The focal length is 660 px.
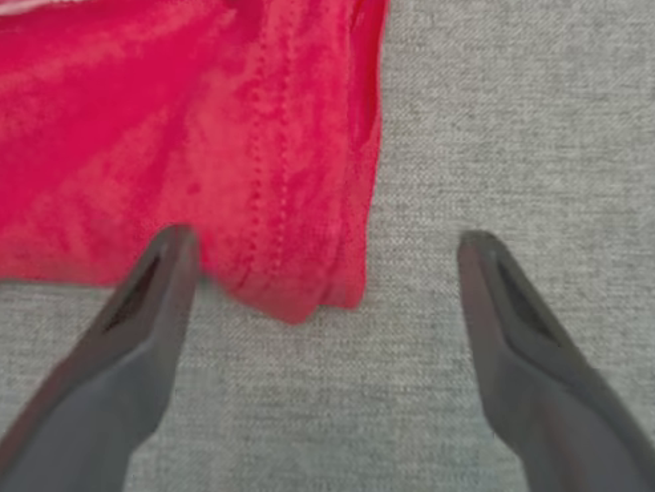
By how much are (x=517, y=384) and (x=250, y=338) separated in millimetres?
72

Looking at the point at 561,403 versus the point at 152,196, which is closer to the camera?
the point at 561,403

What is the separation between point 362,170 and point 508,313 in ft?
0.187

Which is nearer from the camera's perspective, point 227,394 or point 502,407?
point 502,407

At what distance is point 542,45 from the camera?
14.7 centimetres

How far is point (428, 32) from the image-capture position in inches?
5.82

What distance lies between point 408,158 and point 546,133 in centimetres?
3.1

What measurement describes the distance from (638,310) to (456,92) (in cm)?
6.0

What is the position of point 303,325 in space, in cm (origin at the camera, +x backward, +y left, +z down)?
(-14.2, 0.5, 1.7)

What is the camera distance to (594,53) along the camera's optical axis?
0.483 ft

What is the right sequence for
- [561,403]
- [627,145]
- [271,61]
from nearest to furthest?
1. [561,403]
2. [271,61]
3. [627,145]

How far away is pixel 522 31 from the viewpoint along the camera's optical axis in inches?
5.82

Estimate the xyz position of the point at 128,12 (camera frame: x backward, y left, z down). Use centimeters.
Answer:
(-13.6, 4.3, -5.1)

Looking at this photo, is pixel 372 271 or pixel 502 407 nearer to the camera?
pixel 502 407

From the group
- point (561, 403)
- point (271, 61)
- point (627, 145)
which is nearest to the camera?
point (561, 403)

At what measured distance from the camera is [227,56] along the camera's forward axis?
129mm

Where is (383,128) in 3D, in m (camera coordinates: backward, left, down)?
(-0.145, -0.012, -0.026)

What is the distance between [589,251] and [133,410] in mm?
102

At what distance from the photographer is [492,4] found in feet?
0.488

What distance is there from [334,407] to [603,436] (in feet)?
0.247

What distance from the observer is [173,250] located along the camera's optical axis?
97mm

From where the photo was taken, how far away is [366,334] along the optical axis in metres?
0.142

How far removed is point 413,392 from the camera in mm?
141
